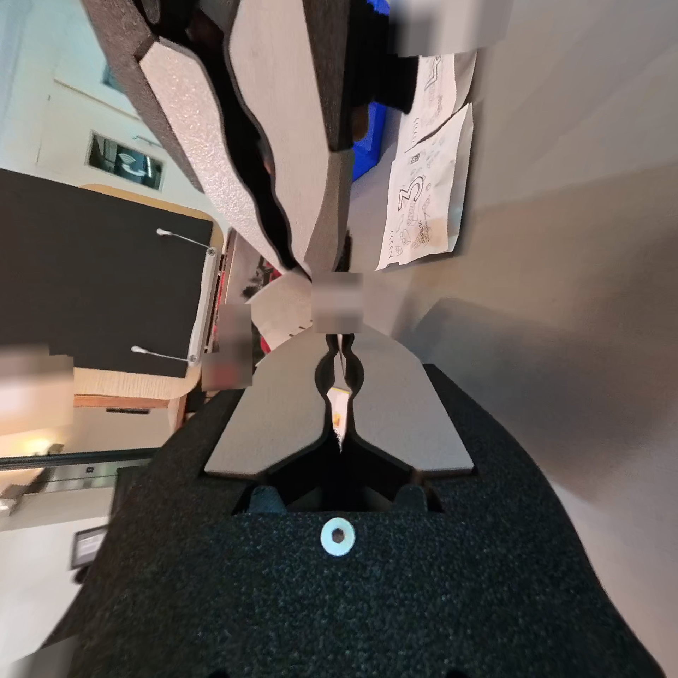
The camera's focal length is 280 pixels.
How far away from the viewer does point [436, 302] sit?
0.272 metres

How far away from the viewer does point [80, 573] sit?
3.112 metres

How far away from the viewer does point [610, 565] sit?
0.150 metres

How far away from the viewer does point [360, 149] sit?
0.359 metres

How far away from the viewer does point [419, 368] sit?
0.094 metres

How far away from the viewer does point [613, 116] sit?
0.179 metres

